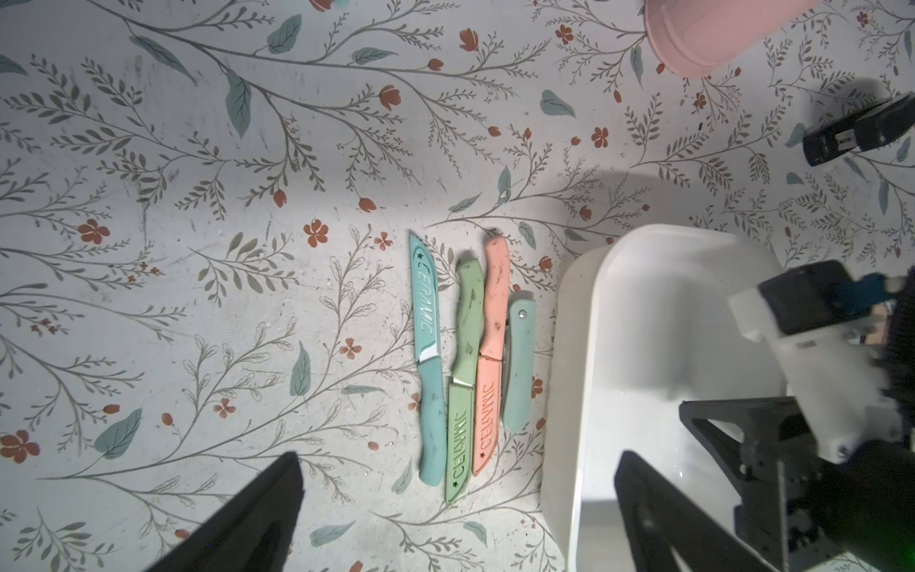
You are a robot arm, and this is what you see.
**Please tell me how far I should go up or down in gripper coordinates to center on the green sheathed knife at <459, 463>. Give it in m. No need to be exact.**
down 0.14 metres

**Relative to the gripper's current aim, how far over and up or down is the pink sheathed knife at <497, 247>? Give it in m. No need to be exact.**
right 0.03 metres / up 0.00 metres

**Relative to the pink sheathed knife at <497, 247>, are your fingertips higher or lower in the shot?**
lower

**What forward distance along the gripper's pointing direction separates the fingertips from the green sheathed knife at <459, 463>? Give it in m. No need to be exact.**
0.10 metres

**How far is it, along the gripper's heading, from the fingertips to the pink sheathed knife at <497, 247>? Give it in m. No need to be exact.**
0.16 metres

